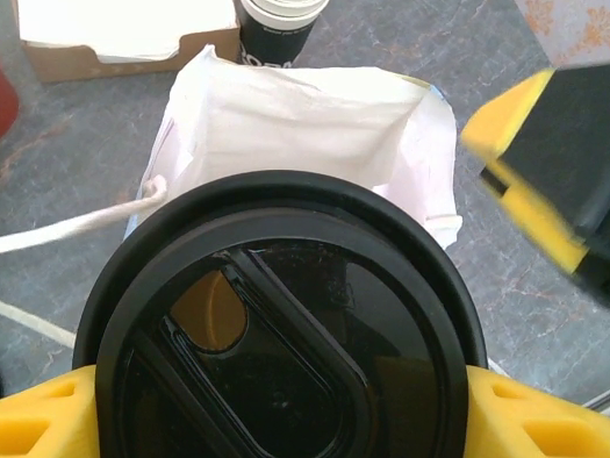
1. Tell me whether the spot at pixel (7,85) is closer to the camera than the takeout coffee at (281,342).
no
